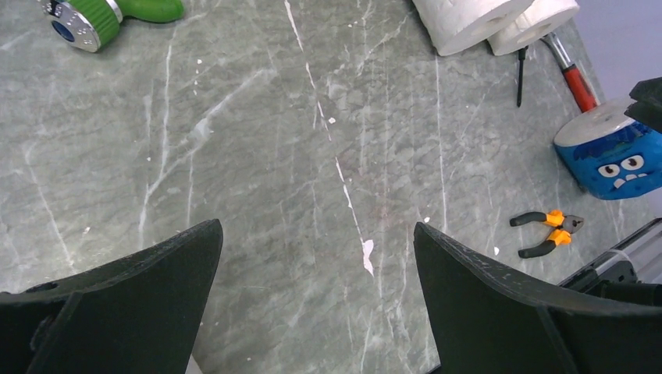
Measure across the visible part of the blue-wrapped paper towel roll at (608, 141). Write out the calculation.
Actual size ≈ 12.9 cm
Edges: (588, 112), (643, 193)
Size in pixels = sqrt((643 - 588)^2 + (193 - 112)^2) = 98 px
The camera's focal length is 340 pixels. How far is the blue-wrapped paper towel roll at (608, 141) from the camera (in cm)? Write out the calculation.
Distance = focal length * actual size / size in pixels = 340 * 12.9 / 98 = 44.8 cm
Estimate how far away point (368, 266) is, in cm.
31.0
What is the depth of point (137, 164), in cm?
24.4
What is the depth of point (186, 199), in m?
0.25
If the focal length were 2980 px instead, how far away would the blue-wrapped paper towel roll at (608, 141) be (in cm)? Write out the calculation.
Distance = focal length * actual size / size in pixels = 2980 * 12.9 / 98 = 392.3 cm
